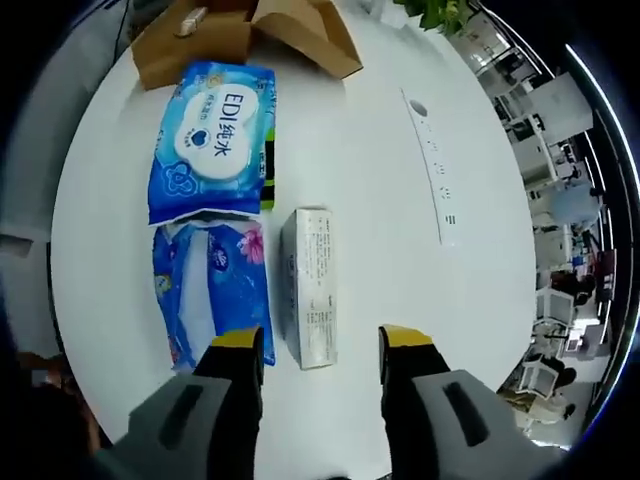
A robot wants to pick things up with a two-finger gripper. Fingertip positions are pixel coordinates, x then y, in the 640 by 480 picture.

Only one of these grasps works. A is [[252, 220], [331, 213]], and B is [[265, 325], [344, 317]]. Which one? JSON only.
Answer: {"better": "B", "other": "off_balance"}

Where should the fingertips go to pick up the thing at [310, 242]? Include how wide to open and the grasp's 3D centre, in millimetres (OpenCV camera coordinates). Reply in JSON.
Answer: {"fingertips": [[264, 293], [344, 275]], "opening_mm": 70, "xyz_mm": [-12, 39, 169]}

